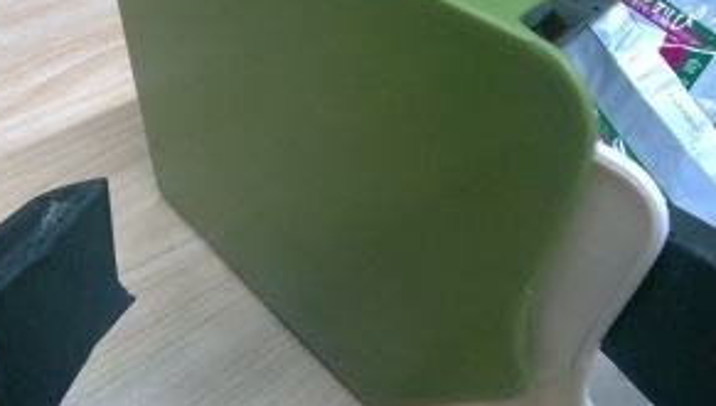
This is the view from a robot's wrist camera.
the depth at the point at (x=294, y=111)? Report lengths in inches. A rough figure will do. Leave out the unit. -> 4
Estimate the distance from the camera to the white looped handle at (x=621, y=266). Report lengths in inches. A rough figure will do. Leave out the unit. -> 3
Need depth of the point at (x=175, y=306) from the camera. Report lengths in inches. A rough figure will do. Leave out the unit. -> 7
